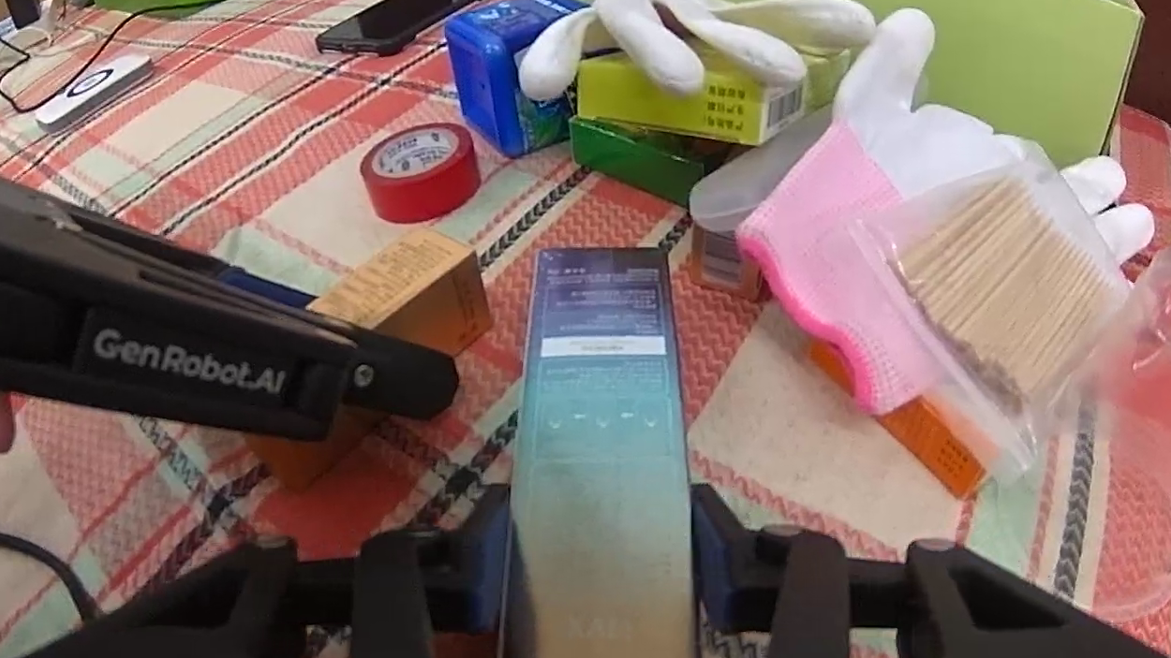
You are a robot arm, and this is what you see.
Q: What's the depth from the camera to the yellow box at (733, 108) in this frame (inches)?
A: 7.7 in.
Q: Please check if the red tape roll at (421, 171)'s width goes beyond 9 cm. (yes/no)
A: No.
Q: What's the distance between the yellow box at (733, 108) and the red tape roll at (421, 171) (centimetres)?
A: 12.1 cm.
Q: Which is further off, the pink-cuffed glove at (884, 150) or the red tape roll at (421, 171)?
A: The red tape roll.
